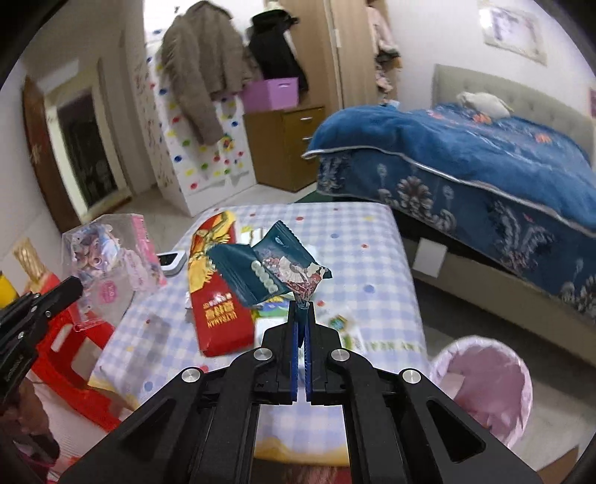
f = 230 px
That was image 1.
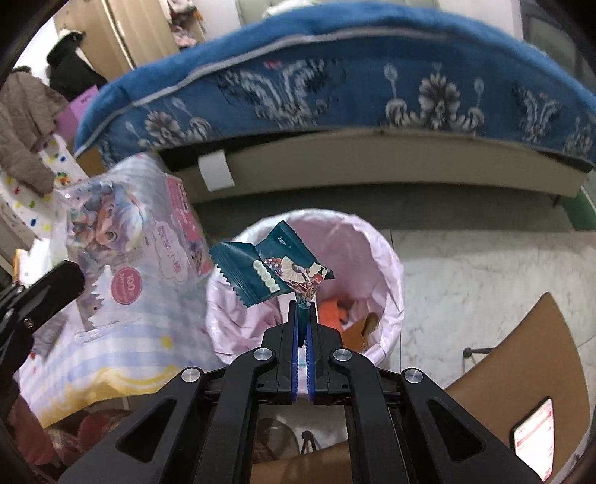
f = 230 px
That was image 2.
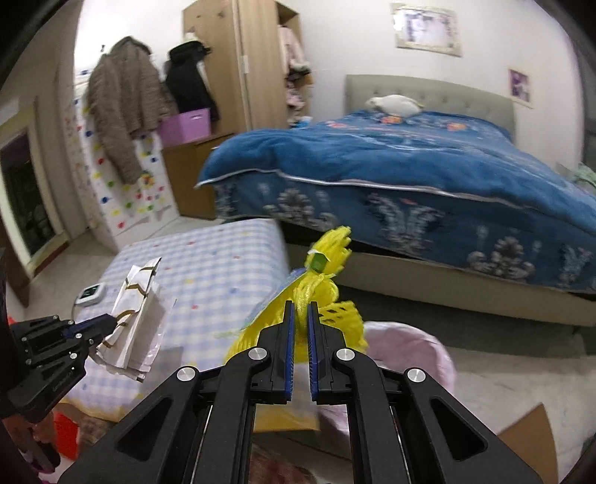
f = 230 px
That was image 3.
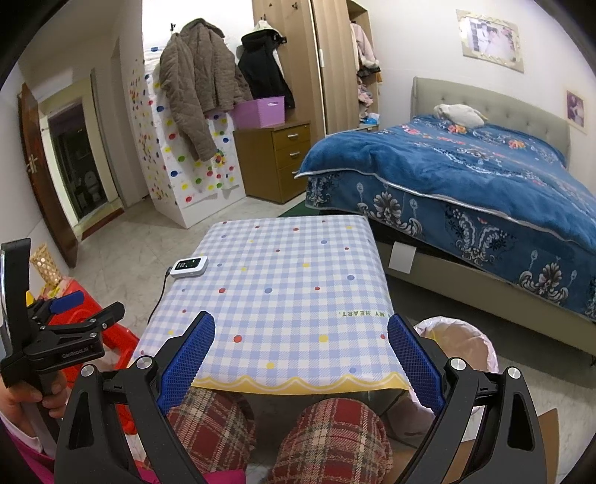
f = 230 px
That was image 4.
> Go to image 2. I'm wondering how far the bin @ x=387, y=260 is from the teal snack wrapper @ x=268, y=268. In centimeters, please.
I get 21.4 cm.
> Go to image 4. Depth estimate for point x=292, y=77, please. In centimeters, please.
It's about 140.5 cm away.
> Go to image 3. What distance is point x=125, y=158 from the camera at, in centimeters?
Around 103.7 cm.
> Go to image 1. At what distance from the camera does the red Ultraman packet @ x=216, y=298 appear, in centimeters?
Depth: 27.2 cm.
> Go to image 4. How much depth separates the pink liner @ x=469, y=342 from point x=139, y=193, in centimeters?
Depth difference is 205.7 cm.
